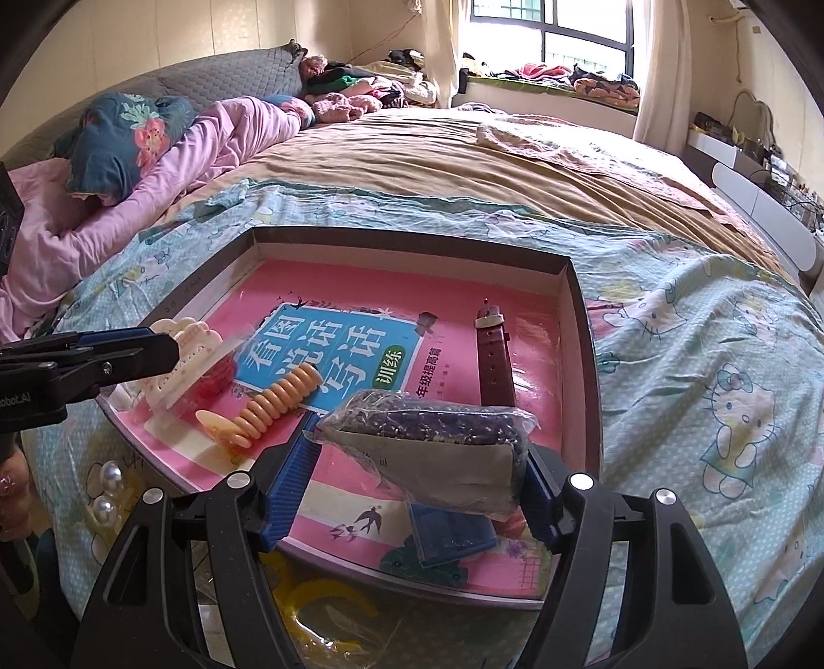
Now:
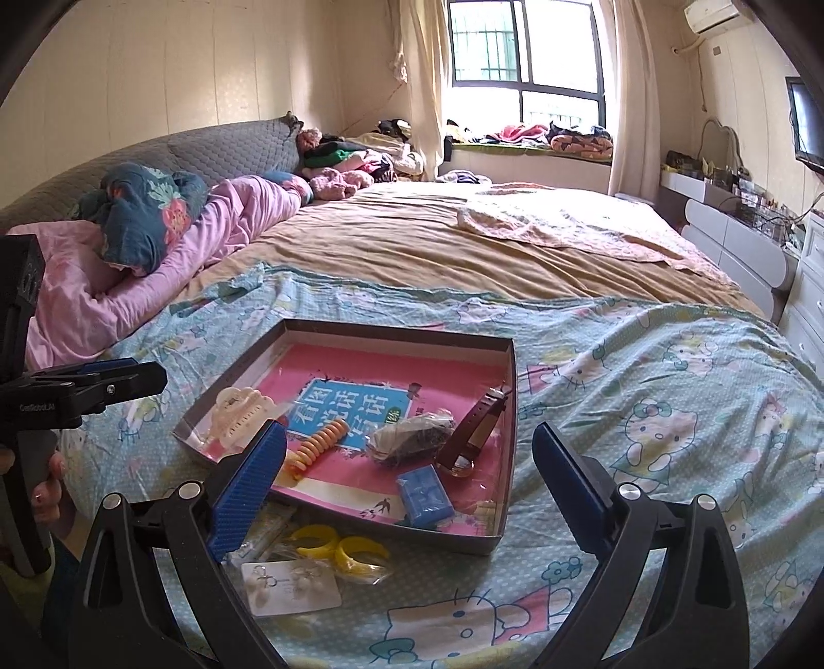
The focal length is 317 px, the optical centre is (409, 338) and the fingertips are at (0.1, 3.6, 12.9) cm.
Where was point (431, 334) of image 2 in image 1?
[451, 241]
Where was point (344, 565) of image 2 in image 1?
[298, 644]
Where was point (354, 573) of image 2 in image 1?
[315, 658]
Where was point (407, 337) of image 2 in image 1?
[416, 246]
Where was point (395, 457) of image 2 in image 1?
[393, 436]
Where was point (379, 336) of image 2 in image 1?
[377, 245]
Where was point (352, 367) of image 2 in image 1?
[338, 289]
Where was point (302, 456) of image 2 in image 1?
[243, 425]
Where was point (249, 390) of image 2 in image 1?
[188, 322]
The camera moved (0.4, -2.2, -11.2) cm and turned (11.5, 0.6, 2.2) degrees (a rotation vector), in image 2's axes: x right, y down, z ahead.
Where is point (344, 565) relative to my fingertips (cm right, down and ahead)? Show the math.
Match in image 1: (298, 644)
Lens distortion: too large to triangulate
Estimated depth: about 15.6 cm
Right of the camera: about -4.0 cm
Down from the camera: about 14.0 cm
Offset = (right, down, depth) - fingertips = (-4.0, 14.0, 15.6) - (0.1, 3.6, 12.9) = (-4.1, 10.4, 2.7) cm
Is that point where the fingertips would close? no
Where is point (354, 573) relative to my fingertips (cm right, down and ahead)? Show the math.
Match in image 1: (315, 658)
Lens distortion: too large to triangulate
Estimated depth: about 15.2 cm
Right of the camera: about -3.4 cm
Down from the camera: about 14.3 cm
Offset = (right, down, depth) - fingertips = (-3.4, 14.3, 15.2) - (0.1, 3.6, 12.9) = (-3.5, 10.7, 2.3) cm
Is that point where the fingertips would close? no
